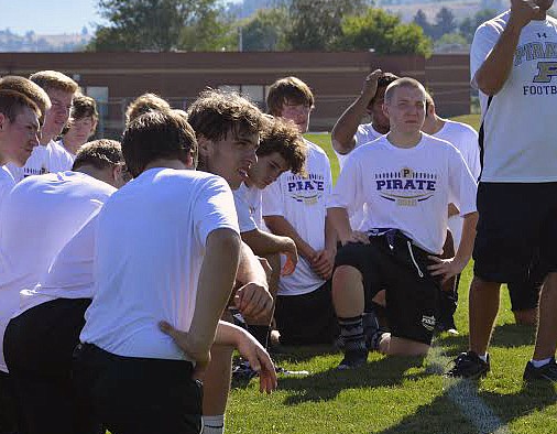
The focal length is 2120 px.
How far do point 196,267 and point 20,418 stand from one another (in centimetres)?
227

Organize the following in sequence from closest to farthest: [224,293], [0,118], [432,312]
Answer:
[224,293]
[0,118]
[432,312]

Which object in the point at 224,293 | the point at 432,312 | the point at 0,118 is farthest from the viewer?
the point at 432,312

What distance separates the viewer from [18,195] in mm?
9944

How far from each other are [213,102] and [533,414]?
3397 millimetres

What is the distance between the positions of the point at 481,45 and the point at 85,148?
3779 mm

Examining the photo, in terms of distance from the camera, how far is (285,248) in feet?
37.0

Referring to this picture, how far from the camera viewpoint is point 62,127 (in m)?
16.1

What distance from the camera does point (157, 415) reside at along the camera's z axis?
7.58m

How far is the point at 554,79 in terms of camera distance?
43.7ft

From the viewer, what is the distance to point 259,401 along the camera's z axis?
1294cm

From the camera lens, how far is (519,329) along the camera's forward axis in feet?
57.3

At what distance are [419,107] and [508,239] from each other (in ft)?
8.49

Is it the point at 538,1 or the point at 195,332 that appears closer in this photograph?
the point at 195,332

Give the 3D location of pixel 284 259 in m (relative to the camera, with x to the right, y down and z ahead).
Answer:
(0.05, 0.33, 16.67)

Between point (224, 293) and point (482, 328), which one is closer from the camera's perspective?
point (224, 293)

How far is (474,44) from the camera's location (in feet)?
44.4

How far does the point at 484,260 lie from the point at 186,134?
548cm

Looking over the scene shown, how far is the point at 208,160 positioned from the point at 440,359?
19.9 ft

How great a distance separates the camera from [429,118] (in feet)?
58.1

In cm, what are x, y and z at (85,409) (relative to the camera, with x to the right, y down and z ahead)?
(-88, 87, 963)

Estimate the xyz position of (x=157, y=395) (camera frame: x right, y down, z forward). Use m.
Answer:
(-0.43, 0.64, 7.58)
